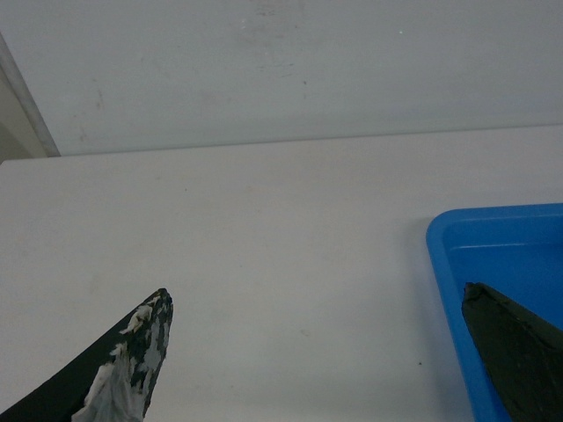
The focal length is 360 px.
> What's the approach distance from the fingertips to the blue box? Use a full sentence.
Counting only the direction the gripper points, the blue box is ahead of the jaw tips by 18.4 cm.
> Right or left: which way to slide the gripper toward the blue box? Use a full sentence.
To center on the blue box, the arm must translate right.
